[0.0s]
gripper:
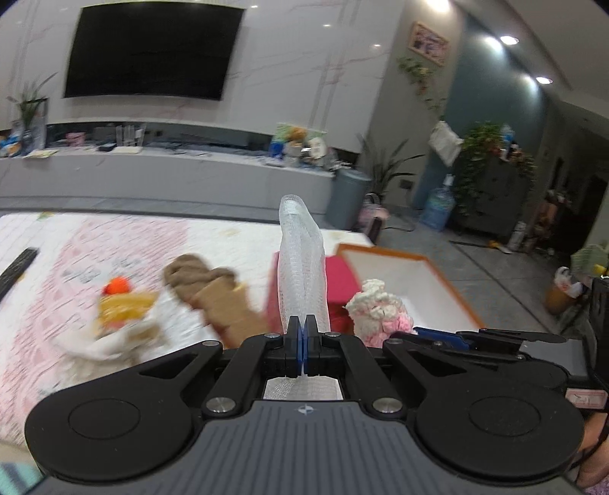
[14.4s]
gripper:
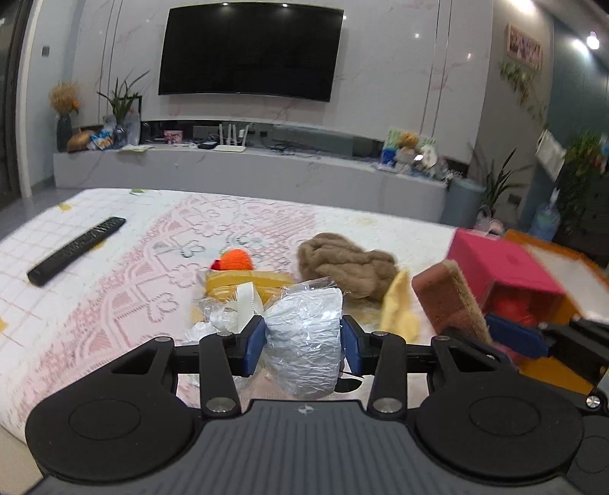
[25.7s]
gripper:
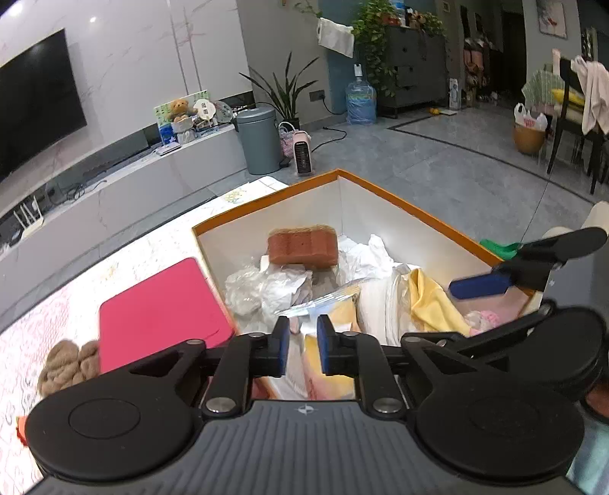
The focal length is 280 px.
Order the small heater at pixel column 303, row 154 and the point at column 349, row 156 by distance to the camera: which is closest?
small heater at pixel column 303, row 154

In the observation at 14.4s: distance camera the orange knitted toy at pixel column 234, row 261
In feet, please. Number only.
1.0

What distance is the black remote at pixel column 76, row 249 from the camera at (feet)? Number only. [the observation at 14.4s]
1.1

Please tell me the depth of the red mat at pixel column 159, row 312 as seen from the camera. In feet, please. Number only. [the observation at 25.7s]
0.7

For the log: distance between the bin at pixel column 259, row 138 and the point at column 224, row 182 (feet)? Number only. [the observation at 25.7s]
1.2

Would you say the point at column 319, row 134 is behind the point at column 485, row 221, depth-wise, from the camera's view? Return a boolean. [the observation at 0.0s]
false

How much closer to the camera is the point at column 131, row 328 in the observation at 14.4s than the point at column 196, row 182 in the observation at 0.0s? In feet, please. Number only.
4.7

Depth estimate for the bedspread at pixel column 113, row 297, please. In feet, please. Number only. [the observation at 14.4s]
0.9

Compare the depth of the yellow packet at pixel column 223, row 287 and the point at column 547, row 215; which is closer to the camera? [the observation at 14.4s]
yellow packet at pixel column 223, row 287

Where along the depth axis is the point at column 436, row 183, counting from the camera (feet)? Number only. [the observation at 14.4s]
5.6

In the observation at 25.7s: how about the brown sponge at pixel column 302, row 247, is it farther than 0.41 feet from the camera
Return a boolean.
true

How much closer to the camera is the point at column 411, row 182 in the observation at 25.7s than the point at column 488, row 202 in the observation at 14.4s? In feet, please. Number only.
1.3

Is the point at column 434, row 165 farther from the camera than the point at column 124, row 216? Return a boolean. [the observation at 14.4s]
true

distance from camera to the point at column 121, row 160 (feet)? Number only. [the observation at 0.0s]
4.7

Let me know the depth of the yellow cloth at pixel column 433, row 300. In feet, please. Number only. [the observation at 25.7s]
0.8

